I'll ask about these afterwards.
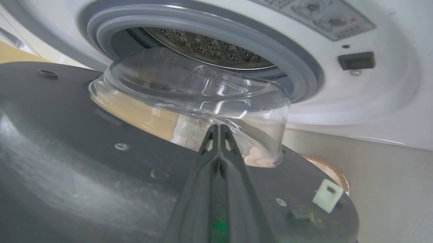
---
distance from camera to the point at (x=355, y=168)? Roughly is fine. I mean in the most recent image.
~48 cm.
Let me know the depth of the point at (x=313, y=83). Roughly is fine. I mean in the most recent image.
~19 cm.
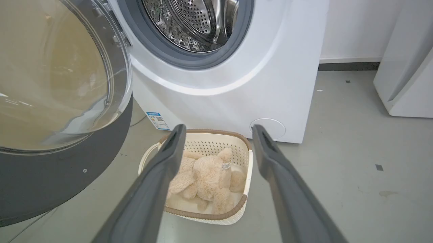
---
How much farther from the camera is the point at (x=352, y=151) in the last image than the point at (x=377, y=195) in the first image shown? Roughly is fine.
10 cm.
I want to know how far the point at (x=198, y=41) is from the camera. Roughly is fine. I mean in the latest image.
~80 cm.
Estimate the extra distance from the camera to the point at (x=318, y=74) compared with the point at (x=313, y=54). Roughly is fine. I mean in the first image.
~3 cm.
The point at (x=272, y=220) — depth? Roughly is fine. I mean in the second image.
~45 cm.
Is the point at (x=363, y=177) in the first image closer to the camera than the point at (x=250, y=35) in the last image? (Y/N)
N.
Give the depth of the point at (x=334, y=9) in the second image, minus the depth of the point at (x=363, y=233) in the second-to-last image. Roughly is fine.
24 cm.
